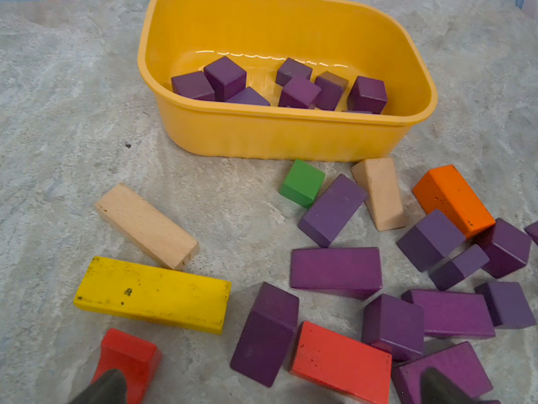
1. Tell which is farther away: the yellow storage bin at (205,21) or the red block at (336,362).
the yellow storage bin
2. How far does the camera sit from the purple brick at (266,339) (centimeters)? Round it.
18 cm
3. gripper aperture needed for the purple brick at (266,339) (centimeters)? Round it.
3 cm
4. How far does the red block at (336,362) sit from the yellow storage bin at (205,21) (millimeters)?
308 mm
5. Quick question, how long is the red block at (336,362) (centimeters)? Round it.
6 cm
